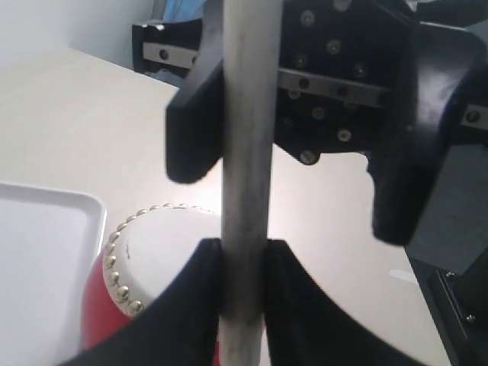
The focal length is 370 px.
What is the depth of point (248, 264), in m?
0.101
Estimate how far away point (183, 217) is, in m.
0.301
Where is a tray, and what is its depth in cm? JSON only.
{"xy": [46, 252], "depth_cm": 35.9}
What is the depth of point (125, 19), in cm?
109.7
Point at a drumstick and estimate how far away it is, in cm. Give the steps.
Pixel: (245, 137)
Opposite edges: (222, 182), (270, 183)
Size in the image = √((270 − 222)² + (183 − 182)²) = 48 px
Physical size ≈ 1.3 cm
Depth = focal length × physical size / size in the image = 370 × 1.3 / 48 = 10.0 cm
